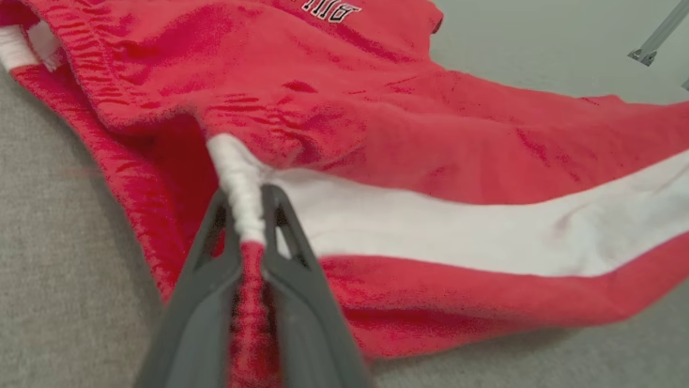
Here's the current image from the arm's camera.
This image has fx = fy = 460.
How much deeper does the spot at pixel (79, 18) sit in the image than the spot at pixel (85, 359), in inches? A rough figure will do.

Approximately 2 inches.

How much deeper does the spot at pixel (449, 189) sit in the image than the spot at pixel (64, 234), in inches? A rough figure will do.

Approximately 2 inches.

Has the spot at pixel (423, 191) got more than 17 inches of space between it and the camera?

No.

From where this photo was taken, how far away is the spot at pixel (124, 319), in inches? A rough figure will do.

5 inches from the camera.

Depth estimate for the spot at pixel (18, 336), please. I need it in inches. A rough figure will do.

Close to 4 inches.

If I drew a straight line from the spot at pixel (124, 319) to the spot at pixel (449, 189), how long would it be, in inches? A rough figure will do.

I'd say 5 inches.

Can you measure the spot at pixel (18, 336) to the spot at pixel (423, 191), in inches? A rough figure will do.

Somewhere around 5 inches.

